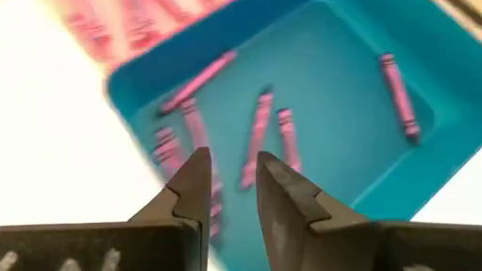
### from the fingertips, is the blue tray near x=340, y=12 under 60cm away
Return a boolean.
true

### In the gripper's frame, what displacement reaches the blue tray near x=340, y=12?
right by 12.0cm / up by 4.2cm / forward by 21.5cm

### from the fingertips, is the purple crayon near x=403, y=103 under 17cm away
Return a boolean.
false

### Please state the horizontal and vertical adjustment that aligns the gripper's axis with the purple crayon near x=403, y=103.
right by 16.2cm / down by 3.0cm

